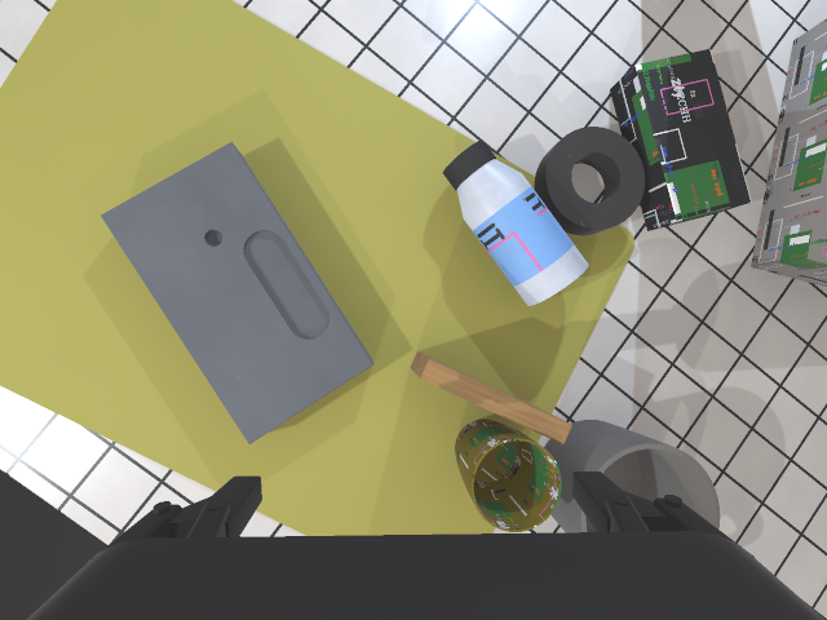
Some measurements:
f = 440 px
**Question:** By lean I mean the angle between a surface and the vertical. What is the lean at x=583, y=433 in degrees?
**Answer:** roughly 2 deg

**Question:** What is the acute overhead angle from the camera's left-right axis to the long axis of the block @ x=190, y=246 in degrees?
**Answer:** roughly 58 deg

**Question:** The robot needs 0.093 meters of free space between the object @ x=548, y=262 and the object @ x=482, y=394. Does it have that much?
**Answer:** no

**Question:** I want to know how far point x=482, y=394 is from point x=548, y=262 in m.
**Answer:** roughly 0.083 meters

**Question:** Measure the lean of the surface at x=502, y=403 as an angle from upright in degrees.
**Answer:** roughly 90 deg

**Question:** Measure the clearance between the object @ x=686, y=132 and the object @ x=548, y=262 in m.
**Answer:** roughly 0.062 meters

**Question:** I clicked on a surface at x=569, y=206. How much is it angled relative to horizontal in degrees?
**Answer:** roughly 0 deg

